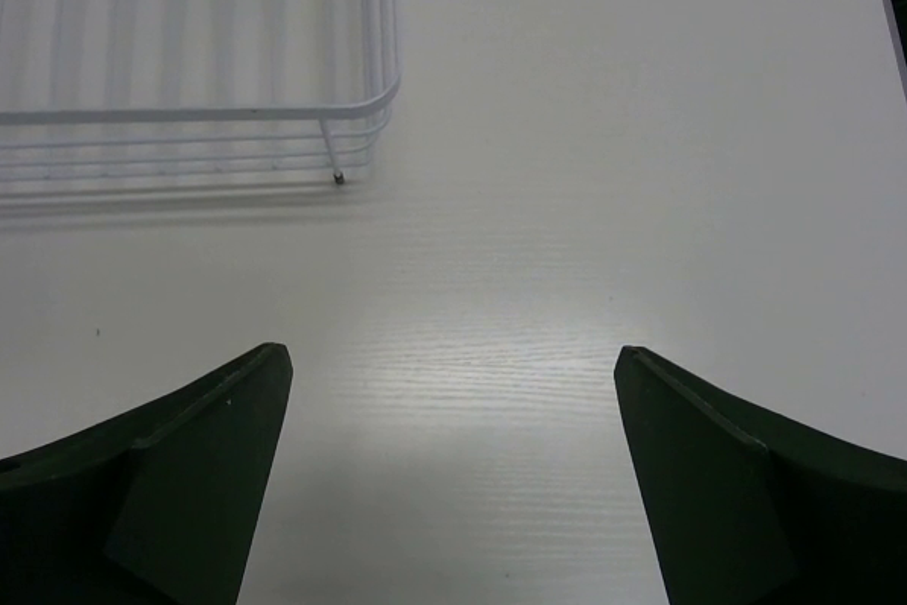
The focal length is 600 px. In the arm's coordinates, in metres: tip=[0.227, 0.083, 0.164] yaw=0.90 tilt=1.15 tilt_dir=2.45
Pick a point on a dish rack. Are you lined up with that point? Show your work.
Dish rack: pixel (154, 46)
Where the gripper would land if it went straight down: (433, 412)
Offset right in the image ≈ -0.171 m
Offset up in the image ≈ 0.215 m
Image right, in the arm's axes = (cos(yaw), sin(yaw)) = (cos(0.90), sin(0.90)) = (0.622, 0.783)
Image up, in the arm's axes = (-sin(yaw), cos(yaw)) = (-0.783, 0.622)
Move = offset right * image right + offset up * image up = -0.171 * (0.622, 0.783) + 0.215 * (-0.783, 0.622) = (-0.275, 0.000) m
Target = tip + move = (0.227, 0.083) + (-0.275, 0.000) = (-0.048, 0.083) m
Distance to move = sqrt((-0.275)^2 + 0.000^2) = 0.275 m
Lined up (within 0.02 m)? 0.275 >= 0.02, so no
